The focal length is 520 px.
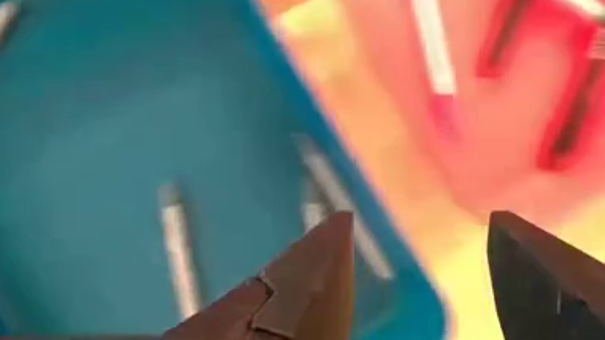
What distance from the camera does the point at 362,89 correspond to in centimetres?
27.6

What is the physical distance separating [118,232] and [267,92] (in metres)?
0.102

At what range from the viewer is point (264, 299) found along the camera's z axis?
69 mm

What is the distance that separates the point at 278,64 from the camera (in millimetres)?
272

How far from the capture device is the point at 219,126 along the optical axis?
0.900 ft

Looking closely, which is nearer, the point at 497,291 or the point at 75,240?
the point at 497,291

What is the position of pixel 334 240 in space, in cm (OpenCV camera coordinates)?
(0.6, 1.2, 8.9)

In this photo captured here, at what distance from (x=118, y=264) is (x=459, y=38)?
0.699 ft

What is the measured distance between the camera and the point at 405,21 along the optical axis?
10.85 inches

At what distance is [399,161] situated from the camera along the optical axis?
0.897ft

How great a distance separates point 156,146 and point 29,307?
97 millimetres

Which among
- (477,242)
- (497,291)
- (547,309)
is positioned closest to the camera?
(547,309)

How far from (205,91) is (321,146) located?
0.066 m

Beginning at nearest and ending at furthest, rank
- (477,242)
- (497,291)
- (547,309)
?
(547,309) < (497,291) < (477,242)

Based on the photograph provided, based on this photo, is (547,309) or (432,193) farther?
(432,193)

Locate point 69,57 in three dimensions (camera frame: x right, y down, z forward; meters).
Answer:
(-0.117, -0.057, 0.279)

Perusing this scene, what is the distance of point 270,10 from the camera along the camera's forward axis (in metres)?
0.279

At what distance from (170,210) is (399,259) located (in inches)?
4.63

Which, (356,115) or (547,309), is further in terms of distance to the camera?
(356,115)

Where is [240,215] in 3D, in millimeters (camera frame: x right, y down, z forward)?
(-30, 23, 272)

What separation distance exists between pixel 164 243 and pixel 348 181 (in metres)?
0.097

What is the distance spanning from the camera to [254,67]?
276 millimetres

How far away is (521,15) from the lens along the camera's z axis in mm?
273
